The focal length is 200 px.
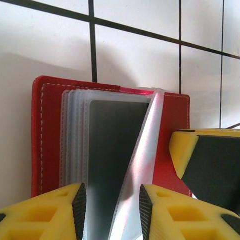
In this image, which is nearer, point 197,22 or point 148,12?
point 148,12

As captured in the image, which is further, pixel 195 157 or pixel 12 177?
pixel 195 157

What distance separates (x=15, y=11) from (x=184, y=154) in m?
0.133

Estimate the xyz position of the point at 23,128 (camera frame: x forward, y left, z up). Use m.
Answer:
(0.094, 0.047, -0.004)

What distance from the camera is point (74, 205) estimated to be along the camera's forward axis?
0.072 m

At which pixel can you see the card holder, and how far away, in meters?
[46,150], 0.095 meters

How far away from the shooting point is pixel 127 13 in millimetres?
137

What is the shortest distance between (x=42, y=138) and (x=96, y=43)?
6.6 centimetres

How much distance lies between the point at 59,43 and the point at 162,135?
10.1 centimetres

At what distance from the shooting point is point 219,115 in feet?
0.857

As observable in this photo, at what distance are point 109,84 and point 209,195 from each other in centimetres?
10.0

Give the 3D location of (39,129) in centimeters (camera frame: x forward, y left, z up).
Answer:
(9.2, 3.8, -0.5)

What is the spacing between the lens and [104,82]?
0.126 metres

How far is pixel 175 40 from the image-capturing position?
179 mm

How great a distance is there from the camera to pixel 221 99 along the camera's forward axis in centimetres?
26.1

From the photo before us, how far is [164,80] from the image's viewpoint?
172mm

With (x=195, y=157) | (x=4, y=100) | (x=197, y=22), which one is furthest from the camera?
(x=197, y=22)

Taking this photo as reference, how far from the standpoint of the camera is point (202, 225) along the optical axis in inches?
2.33
